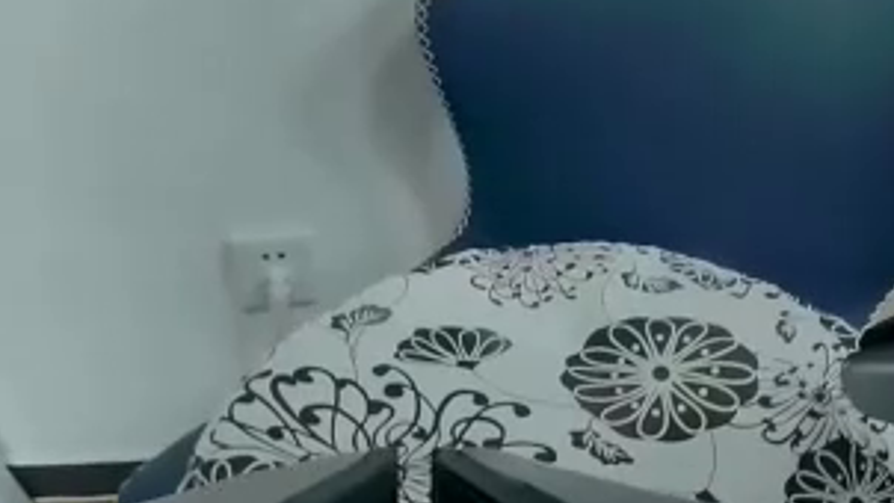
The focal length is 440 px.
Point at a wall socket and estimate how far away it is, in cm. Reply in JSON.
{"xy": [253, 252], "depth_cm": 43.2}
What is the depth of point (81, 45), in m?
0.320
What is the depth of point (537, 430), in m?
0.190
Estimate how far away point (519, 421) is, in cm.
19.5
